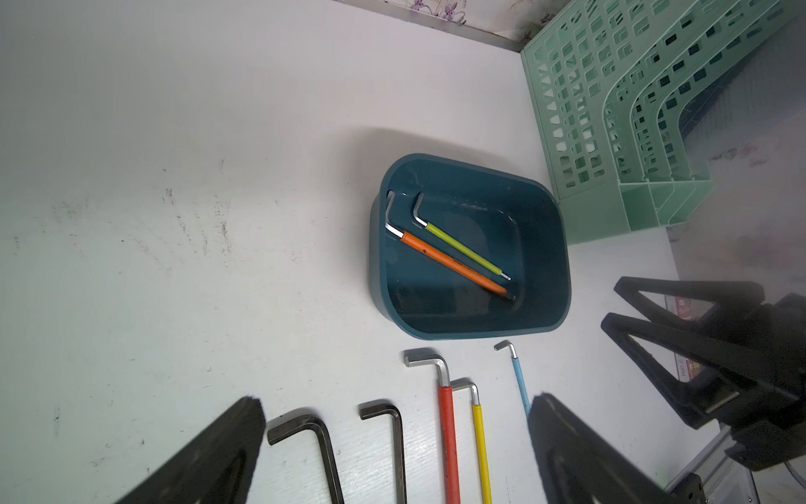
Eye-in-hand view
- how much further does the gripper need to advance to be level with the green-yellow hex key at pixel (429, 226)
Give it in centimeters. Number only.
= 24.5
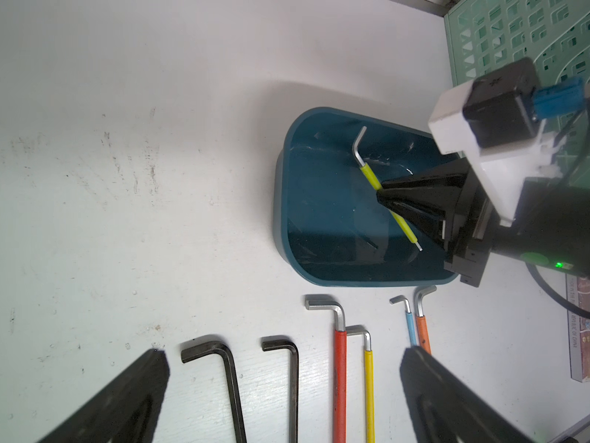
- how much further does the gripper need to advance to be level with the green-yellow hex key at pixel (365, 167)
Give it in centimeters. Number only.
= 20.6
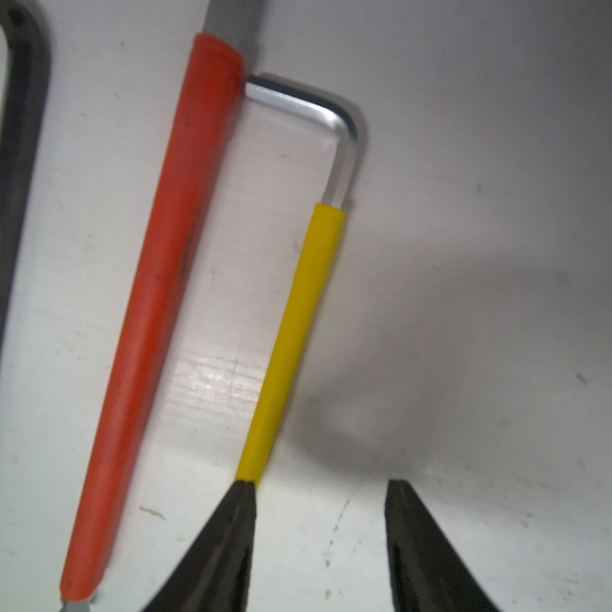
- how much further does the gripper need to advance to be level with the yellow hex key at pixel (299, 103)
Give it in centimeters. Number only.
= 5.2
